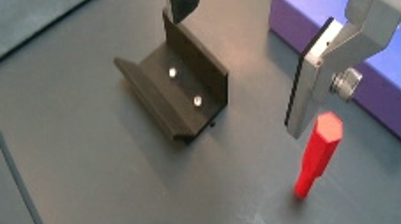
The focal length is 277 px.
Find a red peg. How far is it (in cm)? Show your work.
Location: (316, 156)
Endpoints: (304, 151), (329, 160)
Apparent size = sqrt((329 - 304)^2 + (160 - 151)^2) = 27 px
Physical size ≈ 2.2 cm
Depth = focal length * physical size / apparent size = 277 * 2.2 / 27 = 22.6 cm
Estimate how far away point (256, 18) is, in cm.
42.5
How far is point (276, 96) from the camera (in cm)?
36.3
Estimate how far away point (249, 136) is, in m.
0.337
